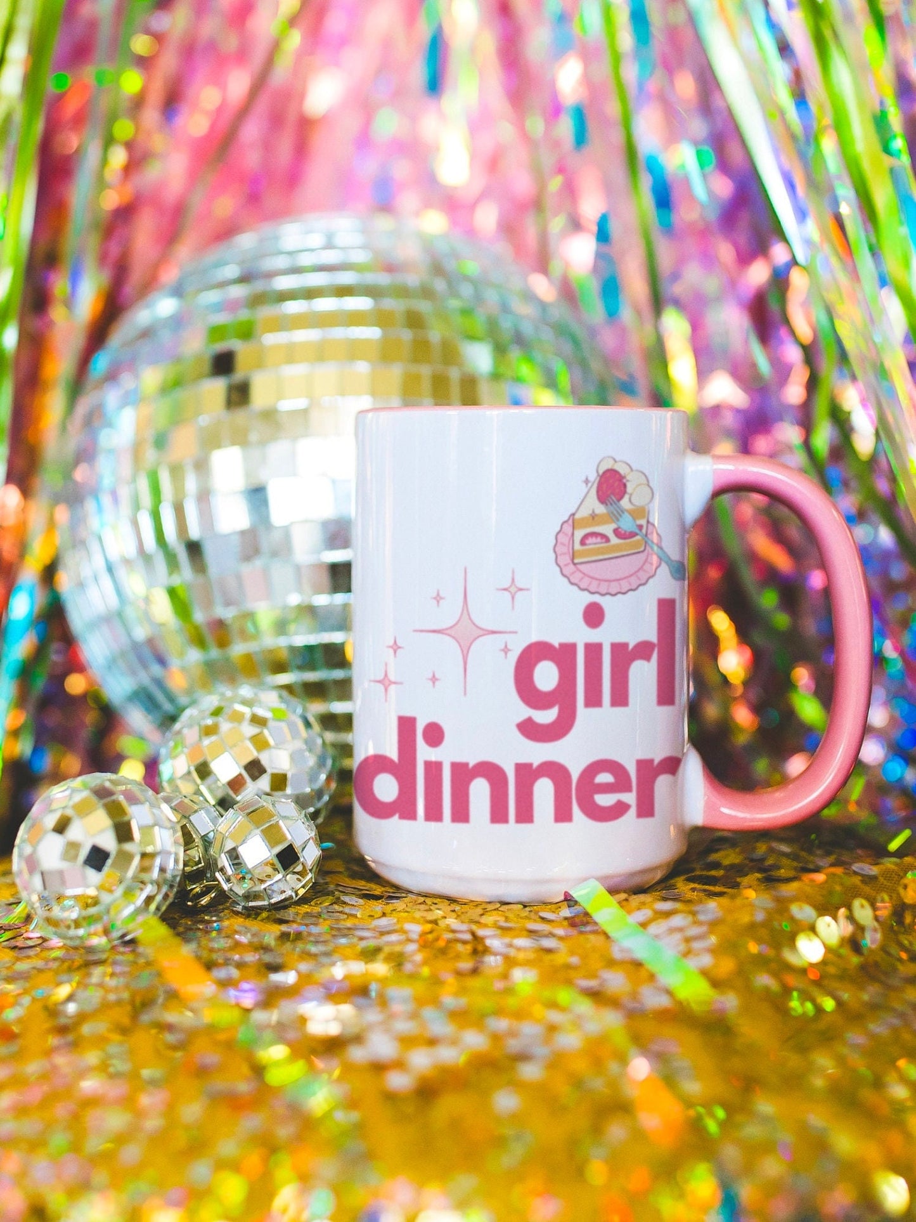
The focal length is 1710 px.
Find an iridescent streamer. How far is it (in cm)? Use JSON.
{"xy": [645, 946], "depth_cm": 39.6}
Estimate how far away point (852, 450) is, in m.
0.508
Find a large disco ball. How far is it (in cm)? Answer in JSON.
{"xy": [275, 445], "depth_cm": 47.1}
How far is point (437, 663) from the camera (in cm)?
41.2
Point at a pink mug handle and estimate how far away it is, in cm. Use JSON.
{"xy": [844, 649], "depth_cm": 42.5}
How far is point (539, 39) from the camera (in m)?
0.583
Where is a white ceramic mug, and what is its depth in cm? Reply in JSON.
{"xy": [554, 649], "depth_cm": 40.9}
